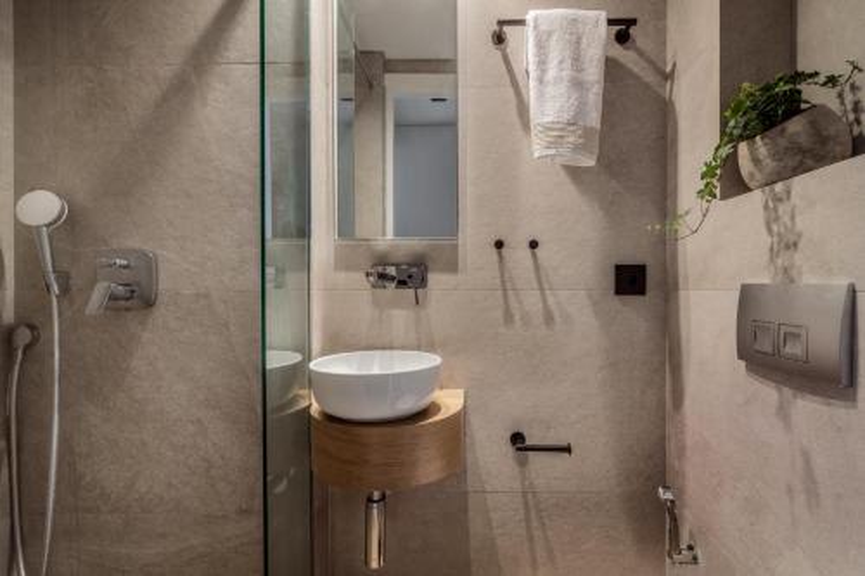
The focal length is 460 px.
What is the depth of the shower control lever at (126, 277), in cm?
116.8
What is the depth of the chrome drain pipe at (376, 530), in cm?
119.8
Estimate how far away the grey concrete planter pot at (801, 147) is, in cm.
82.5
